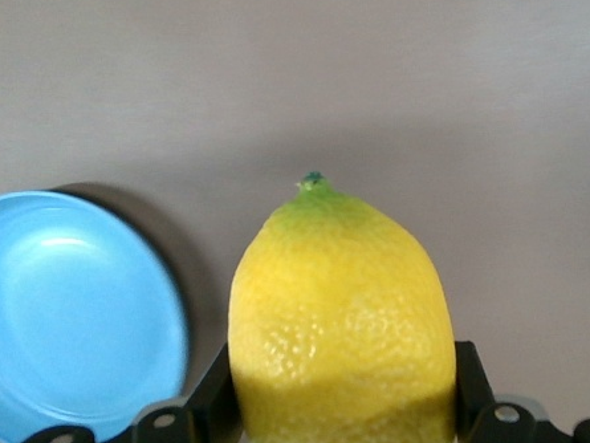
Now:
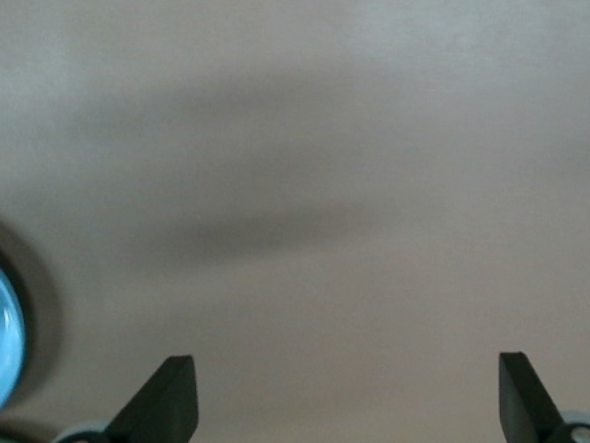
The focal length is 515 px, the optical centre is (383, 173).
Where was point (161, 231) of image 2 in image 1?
hidden
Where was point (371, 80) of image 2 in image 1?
out of view
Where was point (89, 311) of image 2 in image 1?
hidden
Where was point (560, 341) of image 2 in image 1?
out of view
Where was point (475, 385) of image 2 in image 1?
out of view
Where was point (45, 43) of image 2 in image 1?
[217, 11]
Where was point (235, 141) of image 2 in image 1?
[429, 122]
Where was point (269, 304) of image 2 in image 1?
[461, 331]
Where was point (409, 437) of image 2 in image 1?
out of view
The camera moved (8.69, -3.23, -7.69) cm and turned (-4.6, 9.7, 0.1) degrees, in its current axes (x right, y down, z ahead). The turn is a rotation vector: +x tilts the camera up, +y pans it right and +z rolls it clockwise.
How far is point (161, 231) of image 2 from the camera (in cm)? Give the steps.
Same point in image 1: hidden, so can't triangulate
Depth ≈ 40.5 cm
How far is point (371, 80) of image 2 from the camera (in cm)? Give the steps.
Same point in image 1: out of view, so can't triangulate
Depth ≈ 38.2 cm
